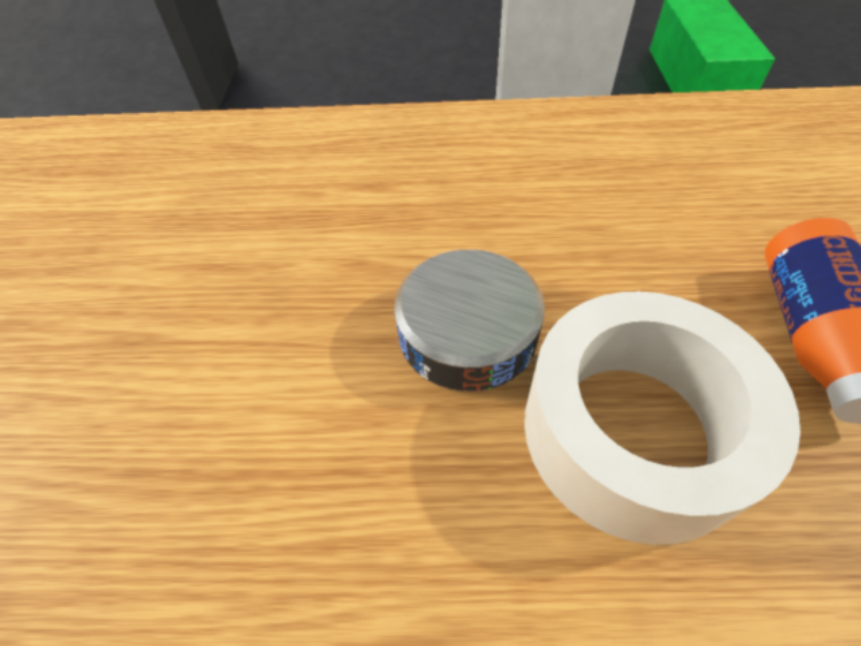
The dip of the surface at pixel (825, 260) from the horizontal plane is 26 degrees.
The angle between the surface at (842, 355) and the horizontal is 53 degrees.
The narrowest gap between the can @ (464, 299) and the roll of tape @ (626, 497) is 0.3 in.
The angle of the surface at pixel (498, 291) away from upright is 90 degrees.
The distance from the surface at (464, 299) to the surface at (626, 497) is 5.1 in.
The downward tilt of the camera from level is 54 degrees.
